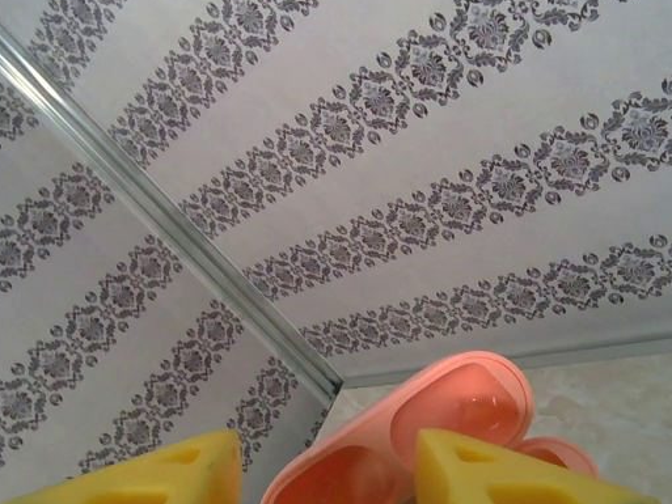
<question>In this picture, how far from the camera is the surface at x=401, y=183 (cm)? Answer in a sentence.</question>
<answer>The surface at x=401, y=183 lies at roughly 54.5 centimeters from the camera.</answer>
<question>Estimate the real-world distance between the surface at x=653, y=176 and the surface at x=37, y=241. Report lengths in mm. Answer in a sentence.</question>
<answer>The surface at x=653, y=176 and the surface at x=37, y=241 are 671 millimeters apart.</answer>
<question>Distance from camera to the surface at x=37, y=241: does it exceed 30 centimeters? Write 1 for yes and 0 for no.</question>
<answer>1</answer>
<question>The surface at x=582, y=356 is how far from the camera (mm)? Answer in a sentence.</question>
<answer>Relative to the camera, the surface at x=582, y=356 sits at a depth of 550 millimeters.</answer>
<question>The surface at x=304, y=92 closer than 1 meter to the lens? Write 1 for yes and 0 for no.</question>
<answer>1</answer>
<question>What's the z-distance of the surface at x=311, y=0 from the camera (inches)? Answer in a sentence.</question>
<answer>From the lens, the surface at x=311, y=0 is about 17.9 inches away.</answer>
